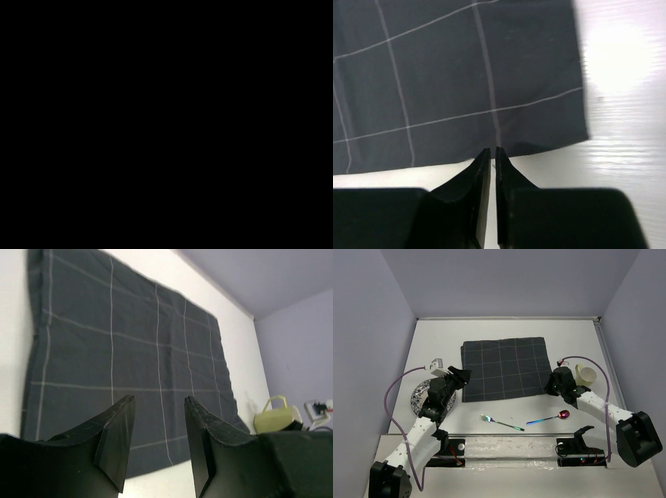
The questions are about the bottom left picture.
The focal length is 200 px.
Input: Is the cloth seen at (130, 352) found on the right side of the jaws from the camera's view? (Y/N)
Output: N
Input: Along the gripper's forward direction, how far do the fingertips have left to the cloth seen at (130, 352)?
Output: Approximately 0.163 metres.
